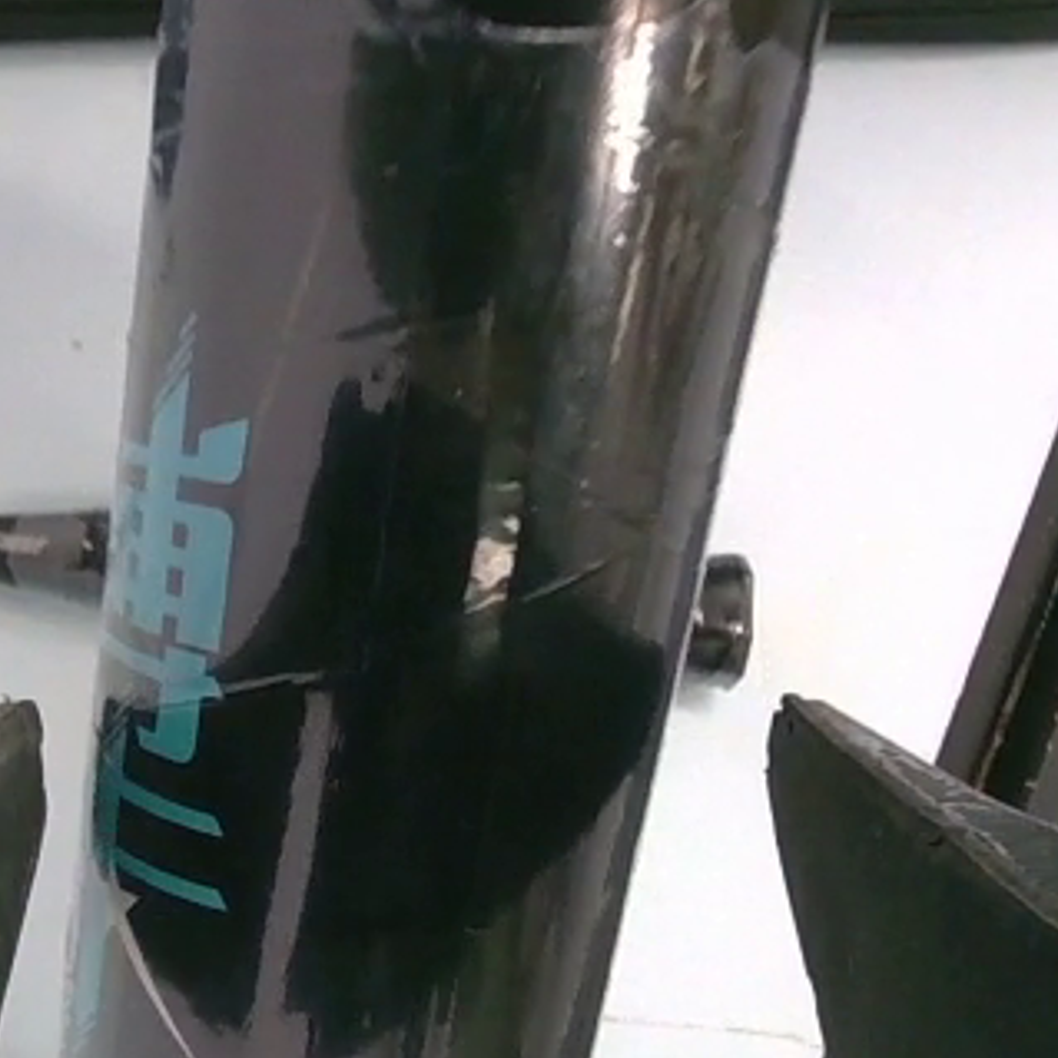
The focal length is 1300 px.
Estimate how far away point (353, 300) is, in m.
0.113
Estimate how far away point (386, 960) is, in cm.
12.3
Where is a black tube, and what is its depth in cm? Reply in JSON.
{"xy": [495, 18], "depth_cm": 10.7}
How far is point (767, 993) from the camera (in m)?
0.300
